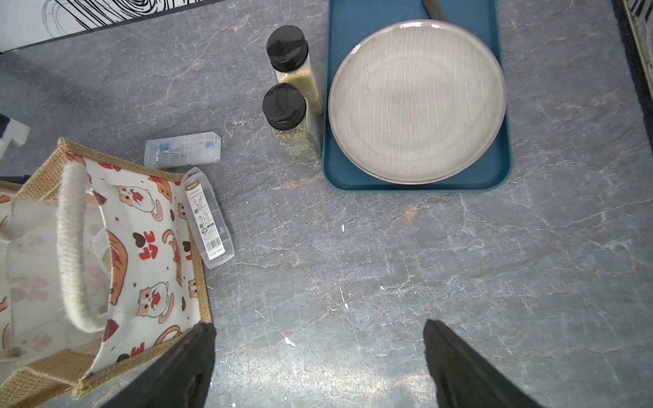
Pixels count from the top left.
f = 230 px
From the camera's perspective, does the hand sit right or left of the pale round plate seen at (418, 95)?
Left
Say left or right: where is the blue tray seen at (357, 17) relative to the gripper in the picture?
Right
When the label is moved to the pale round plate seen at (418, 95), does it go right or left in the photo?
Right
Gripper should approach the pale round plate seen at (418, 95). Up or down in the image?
Up
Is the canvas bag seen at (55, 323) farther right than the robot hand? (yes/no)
No
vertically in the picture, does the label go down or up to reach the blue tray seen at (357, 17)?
Up
